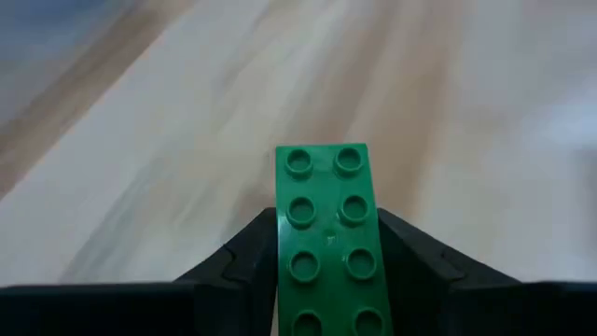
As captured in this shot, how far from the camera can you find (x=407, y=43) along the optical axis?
0.204 metres

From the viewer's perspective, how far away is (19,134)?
0.480 ft

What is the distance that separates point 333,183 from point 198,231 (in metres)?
0.072

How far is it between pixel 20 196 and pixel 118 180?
0.134 feet

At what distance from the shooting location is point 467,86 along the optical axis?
193mm

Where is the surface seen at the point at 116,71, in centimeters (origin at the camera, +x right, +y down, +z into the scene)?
(-10.4, -5.6, 16.9)

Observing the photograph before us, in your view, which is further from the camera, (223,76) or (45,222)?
(223,76)

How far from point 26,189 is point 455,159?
0.214 m

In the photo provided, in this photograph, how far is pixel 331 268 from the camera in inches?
3.42

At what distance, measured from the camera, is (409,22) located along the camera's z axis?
0.701 ft

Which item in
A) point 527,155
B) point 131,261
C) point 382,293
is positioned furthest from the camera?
point 527,155

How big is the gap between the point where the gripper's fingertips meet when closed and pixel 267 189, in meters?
0.048

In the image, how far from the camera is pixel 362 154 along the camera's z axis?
10.1 centimetres

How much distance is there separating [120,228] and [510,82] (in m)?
0.244

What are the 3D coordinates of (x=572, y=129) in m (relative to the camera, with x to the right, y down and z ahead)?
(0.170, -0.026, 0.187)

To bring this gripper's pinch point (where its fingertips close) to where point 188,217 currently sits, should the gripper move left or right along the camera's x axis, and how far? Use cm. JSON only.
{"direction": "left", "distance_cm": 6.1}

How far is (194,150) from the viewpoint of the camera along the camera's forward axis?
0.501ft

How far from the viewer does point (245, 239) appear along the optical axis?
78mm

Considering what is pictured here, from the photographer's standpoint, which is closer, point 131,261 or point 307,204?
point 307,204

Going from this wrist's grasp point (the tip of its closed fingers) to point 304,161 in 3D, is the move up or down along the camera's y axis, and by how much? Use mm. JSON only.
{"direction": "up", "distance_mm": 22}

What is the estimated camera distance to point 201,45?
0.184 metres

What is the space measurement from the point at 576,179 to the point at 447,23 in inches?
5.18

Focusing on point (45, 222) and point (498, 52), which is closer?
point (45, 222)

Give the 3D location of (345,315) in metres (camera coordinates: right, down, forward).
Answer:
(0.012, 0.039, 0.082)

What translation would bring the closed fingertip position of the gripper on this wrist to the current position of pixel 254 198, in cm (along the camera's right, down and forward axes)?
(-3.2, -0.6, 3.6)

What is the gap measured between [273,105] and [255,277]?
123mm

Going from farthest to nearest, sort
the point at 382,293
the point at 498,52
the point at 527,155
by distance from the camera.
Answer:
the point at 498,52
the point at 527,155
the point at 382,293
